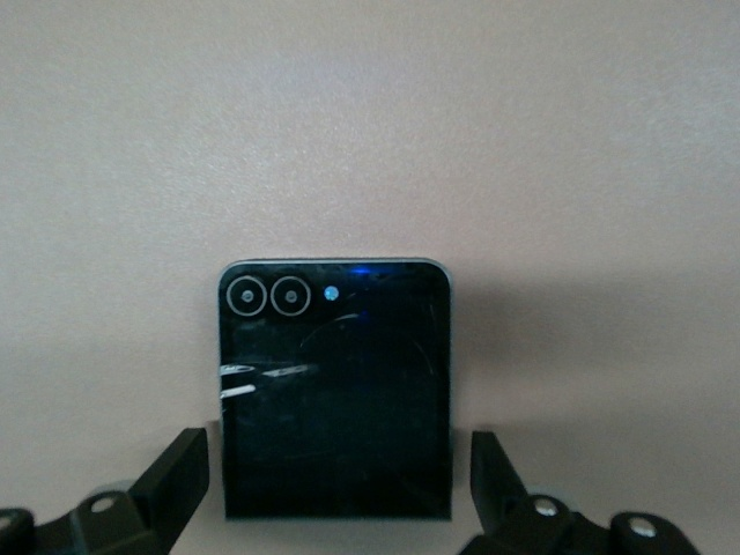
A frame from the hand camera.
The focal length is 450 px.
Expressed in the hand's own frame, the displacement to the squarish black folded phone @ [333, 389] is 0.1 cm to the left, 2.9 cm up and 2.4 cm back.
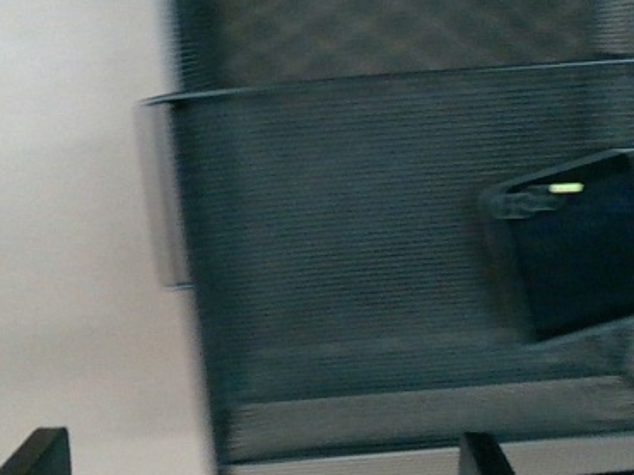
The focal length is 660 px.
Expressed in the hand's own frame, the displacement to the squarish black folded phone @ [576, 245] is 13.2 cm to the right, 2.6 cm up and 14.2 cm forward.
